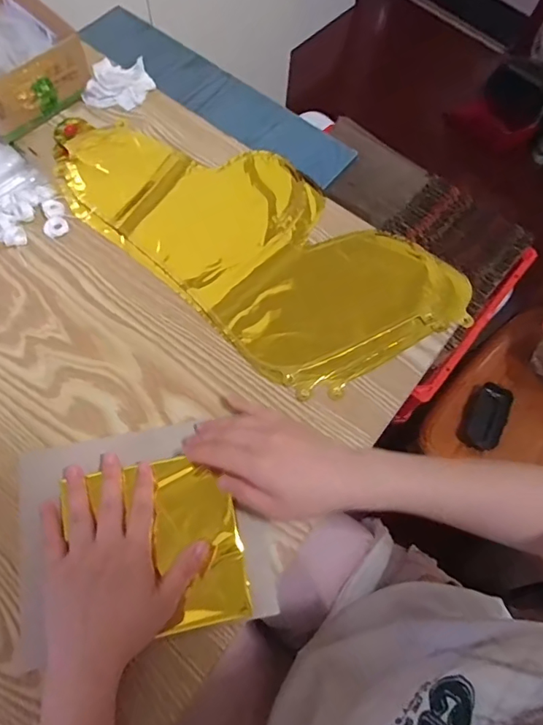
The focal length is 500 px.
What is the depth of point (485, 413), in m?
0.786
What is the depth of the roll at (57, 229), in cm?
50.3
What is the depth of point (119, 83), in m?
0.565
